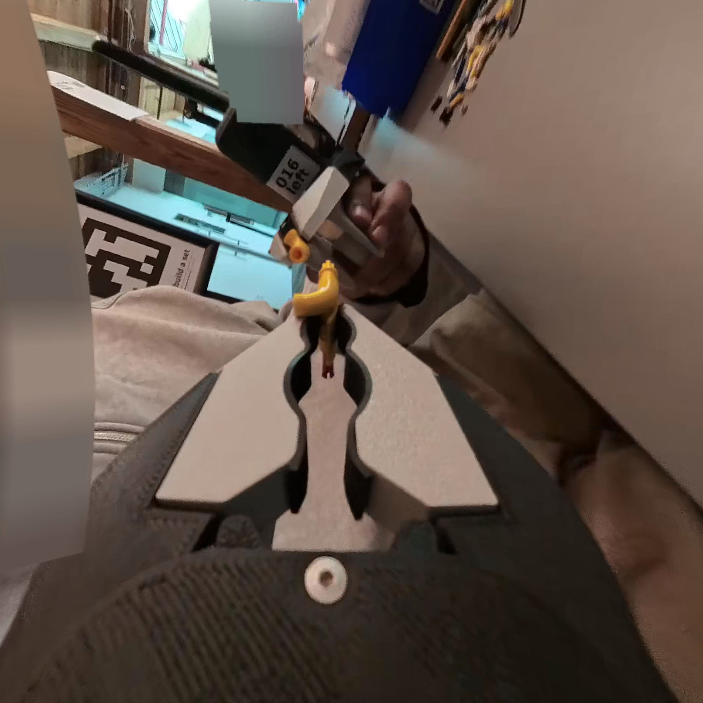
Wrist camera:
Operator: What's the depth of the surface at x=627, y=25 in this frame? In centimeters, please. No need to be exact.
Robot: Roughly 21 cm
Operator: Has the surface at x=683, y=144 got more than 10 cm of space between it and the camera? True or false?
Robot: True
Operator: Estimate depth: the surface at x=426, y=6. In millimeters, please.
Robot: Roughly 438 mm
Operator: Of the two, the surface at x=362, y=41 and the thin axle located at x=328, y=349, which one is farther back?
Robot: The surface at x=362, y=41
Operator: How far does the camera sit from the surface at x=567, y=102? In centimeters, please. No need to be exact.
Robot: Roughly 24 cm
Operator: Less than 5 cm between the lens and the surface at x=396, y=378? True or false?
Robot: False
